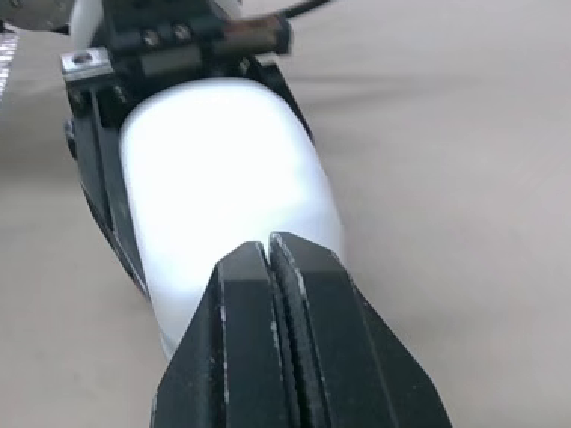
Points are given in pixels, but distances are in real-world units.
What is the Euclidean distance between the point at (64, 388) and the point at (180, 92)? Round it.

11 centimeters

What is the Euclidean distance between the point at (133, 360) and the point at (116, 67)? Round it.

10 centimeters

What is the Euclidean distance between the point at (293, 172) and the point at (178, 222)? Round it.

3 centimeters

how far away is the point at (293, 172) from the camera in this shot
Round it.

13 centimeters

